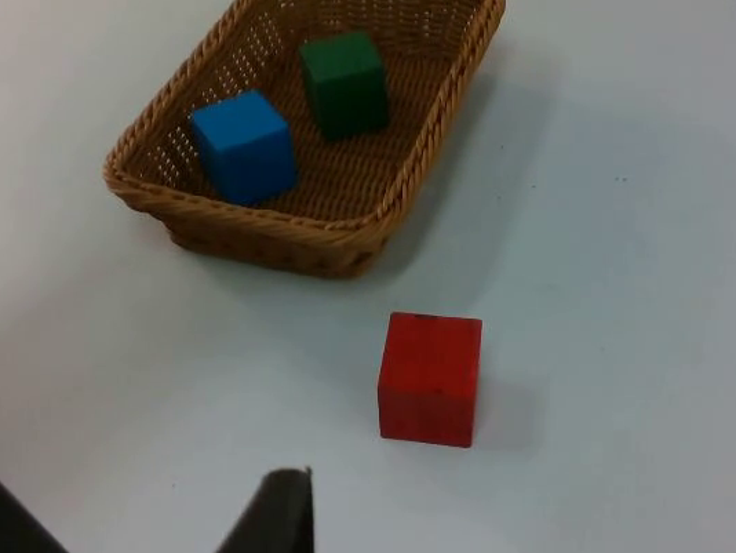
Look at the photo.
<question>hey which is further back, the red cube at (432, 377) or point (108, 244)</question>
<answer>Point (108, 244) is more distant.</answer>
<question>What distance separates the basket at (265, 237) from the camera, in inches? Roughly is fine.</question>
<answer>The depth is 20 in.</answer>
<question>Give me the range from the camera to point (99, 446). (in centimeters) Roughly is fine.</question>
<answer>46 cm from the camera.</answer>
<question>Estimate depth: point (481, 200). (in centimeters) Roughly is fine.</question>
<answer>About 58 cm.</answer>
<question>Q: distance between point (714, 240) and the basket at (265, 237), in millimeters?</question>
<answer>approx 281 mm</answer>
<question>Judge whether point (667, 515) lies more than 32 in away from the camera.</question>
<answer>no</answer>
